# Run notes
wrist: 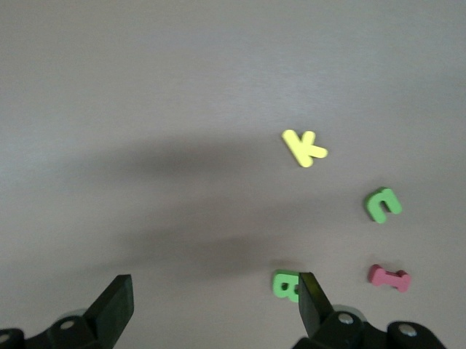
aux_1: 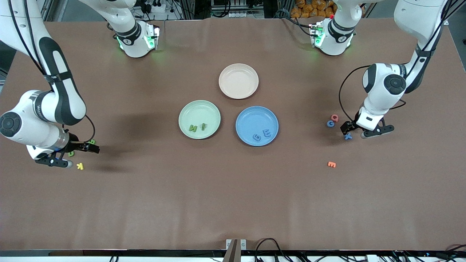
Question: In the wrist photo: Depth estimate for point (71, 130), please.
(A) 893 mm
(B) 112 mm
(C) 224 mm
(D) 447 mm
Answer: (C)

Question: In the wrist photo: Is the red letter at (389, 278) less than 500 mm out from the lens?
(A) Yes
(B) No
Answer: (A)

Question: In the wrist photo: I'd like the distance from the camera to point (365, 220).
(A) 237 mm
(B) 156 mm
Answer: (A)

